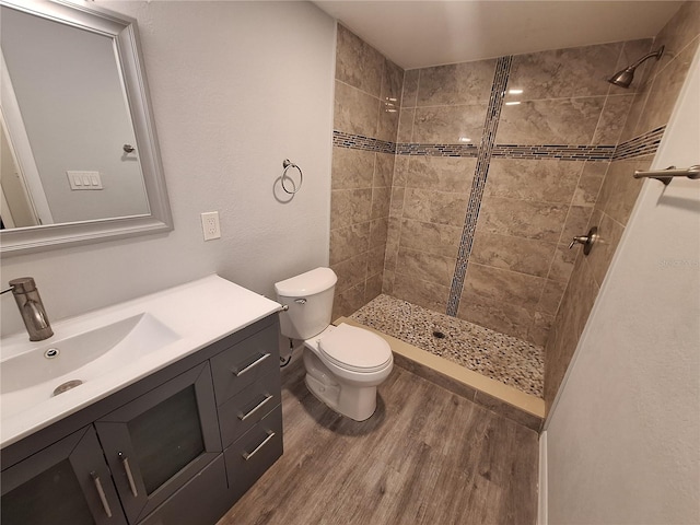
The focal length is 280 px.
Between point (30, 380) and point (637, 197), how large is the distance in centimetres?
212

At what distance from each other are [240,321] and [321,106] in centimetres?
132

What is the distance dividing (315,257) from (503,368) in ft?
5.02

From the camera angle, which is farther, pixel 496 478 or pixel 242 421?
pixel 496 478

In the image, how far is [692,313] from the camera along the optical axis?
1.95 feet

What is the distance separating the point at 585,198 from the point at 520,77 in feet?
3.02

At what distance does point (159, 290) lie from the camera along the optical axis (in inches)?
46.1

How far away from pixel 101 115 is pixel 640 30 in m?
2.50

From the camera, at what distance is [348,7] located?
142 cm

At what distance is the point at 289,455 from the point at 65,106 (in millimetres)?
1653

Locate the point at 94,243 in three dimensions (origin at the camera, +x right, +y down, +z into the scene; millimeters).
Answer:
(-888, -67, 968)

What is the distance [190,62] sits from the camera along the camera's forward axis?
1071mm

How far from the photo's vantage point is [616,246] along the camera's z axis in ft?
3.76

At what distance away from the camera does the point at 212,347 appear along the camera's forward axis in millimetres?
903

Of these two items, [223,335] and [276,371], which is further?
[276,371]

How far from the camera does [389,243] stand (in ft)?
8.97

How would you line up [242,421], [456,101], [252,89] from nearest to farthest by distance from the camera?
[242,421] < [252,89] < [456,101]

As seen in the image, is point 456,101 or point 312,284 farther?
point 456,101

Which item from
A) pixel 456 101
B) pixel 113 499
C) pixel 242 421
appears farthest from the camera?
pixel 456 101

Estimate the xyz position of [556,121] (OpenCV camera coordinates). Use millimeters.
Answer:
(1357, -925, 1832)

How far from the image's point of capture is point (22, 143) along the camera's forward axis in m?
0.80

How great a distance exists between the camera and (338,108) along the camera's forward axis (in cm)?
174

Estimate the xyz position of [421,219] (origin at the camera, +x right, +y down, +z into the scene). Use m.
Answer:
(0.64, -0.39, 2.50)
